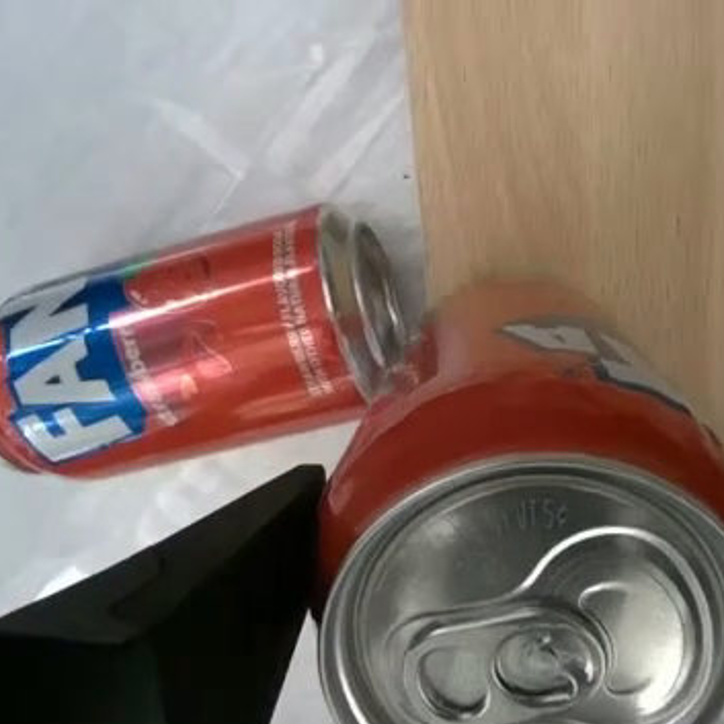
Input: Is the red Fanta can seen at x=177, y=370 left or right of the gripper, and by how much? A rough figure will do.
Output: Left by 9 centimetres.
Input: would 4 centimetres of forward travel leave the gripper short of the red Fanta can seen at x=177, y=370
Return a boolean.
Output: True
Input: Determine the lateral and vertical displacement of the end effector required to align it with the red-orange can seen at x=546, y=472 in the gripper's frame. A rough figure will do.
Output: Right by 0 centimetres; up by 2 centimetres.
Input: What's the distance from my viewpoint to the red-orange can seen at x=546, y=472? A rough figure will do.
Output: About 8 centimetres.
